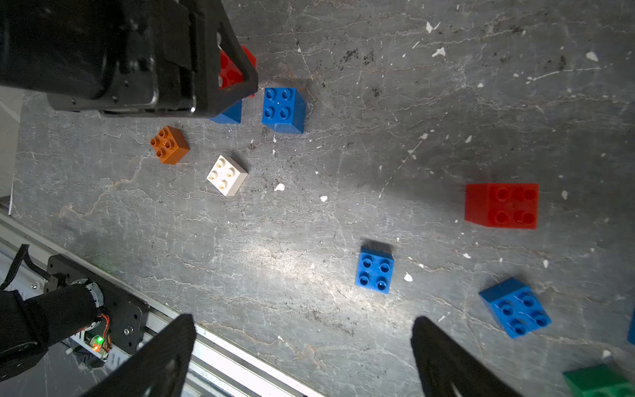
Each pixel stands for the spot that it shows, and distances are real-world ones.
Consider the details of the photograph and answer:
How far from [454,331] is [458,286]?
1.63 inches

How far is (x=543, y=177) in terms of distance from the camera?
7.54 inches

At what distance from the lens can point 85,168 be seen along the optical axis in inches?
12.96

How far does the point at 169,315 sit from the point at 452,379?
1.105 ft

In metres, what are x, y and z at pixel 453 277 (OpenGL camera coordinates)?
(0.140, -0.069, -0.211)

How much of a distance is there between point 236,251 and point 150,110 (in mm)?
185

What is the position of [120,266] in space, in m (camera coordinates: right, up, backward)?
(-0.265, -0.090, -0.318)

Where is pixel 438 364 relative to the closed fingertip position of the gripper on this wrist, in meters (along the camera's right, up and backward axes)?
(0.045, -0.003, 0.018)

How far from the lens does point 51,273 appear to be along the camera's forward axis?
343 mm

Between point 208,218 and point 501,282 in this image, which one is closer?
point 501,282

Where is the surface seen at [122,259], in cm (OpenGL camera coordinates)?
(-26.1, -8.0, -31.7)

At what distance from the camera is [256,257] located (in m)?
0.263

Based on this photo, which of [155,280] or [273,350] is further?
[155,280]

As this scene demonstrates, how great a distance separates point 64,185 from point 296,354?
1.357ft

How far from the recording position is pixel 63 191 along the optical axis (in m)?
0.342

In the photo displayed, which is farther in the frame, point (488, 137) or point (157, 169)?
point (157, 169)

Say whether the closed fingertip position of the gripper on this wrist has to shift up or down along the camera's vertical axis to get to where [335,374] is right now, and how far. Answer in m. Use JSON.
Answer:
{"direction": "down", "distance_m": 0.128}

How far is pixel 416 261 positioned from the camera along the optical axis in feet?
0.720

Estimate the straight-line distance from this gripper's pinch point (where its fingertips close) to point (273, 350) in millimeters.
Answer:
206

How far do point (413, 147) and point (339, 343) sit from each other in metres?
0.206

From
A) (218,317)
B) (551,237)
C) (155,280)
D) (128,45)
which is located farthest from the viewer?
(155,280)

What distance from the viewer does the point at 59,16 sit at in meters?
0.083

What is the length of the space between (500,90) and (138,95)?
0.272 metres

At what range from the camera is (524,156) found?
0.195 meters

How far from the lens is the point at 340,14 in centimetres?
23.1

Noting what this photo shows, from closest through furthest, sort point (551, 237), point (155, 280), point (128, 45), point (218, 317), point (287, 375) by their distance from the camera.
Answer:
point (128, 45)
point (551, 237)
point (287, 375)
point (218, 317)
point (155, 280)

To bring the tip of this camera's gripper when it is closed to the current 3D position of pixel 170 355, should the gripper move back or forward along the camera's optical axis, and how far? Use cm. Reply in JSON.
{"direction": "back", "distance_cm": 1.8}
